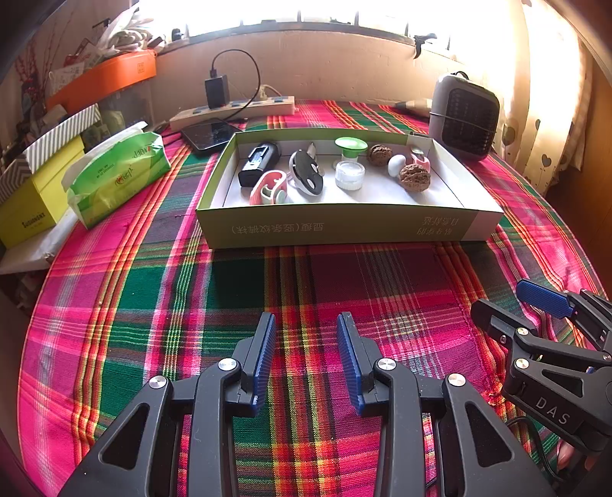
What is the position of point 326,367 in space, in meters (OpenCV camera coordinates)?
(0.011, 0.055, 0.112)

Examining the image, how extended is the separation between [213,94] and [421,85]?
0.534 meters

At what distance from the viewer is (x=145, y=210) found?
198 millimetres

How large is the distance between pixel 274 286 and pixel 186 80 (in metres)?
0.596

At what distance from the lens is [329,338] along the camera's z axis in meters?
0.122

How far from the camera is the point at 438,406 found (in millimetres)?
61

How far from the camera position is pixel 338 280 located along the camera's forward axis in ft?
0.482

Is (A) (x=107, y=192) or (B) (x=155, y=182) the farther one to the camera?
(B) (x=155, y=182)

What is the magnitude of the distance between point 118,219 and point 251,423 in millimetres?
235

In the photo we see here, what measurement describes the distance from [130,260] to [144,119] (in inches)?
19.00

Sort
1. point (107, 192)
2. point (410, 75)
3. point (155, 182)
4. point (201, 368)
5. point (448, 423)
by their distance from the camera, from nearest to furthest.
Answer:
1. point (448, 423)
2. point (201, 368)
3. point (107, 192)
4. point (155, 182)
5. point (410, 75)

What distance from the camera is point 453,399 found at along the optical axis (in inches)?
2.14

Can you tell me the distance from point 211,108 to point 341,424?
20.22 inches

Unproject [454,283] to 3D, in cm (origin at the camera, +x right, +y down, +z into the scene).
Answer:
(10.7, 1.7, 14.5)

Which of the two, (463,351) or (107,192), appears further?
(107,192)

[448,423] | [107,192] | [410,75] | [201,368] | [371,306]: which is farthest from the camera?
[410,75]

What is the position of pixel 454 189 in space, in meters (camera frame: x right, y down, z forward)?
(0.164, -0.078, 0.213)

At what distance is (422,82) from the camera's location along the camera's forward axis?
0.450 metres

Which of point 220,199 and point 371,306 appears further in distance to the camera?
point 220,199

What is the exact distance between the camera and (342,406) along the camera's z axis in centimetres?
9.8

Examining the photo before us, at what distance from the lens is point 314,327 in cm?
12.7

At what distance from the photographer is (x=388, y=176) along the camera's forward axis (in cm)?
22.9

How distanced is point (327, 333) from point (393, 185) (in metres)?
0.167
